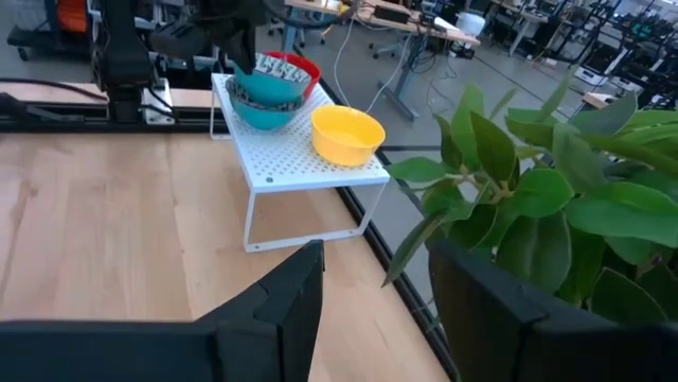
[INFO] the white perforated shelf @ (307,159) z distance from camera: 51.5 centimeters
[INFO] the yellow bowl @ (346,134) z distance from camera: 57.1 centimeters
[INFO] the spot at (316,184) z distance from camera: 48.4 centimeters
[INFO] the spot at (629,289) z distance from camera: 10.6 centimeters
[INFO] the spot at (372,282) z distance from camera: 54.7 centimeters
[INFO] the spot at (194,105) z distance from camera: 76.4 centimeters
